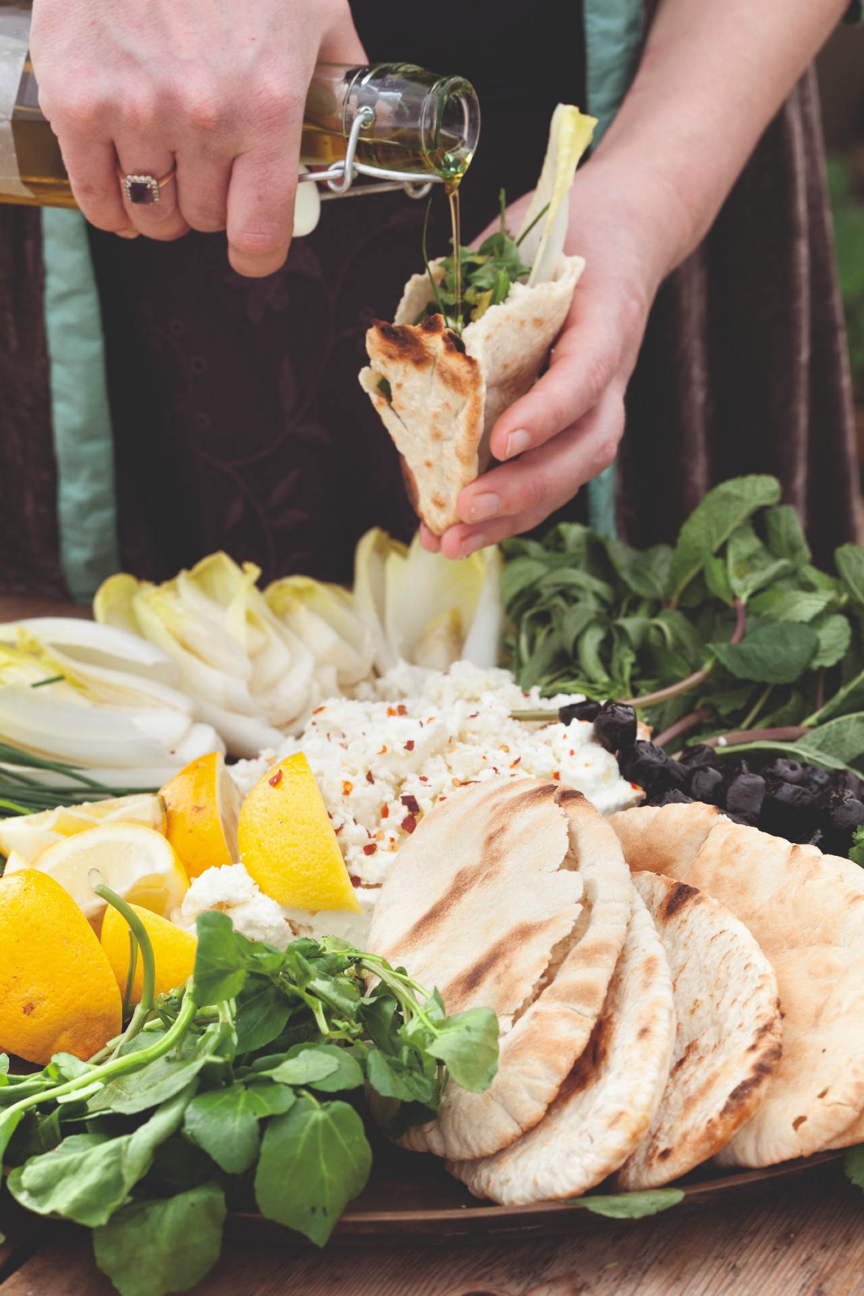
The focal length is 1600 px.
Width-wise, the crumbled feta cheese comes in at 154 millimetres.
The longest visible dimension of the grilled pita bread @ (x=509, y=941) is 129 millimetres.
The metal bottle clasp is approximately 36 millimetres in width.
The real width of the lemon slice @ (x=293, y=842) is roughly 38 millimetres.
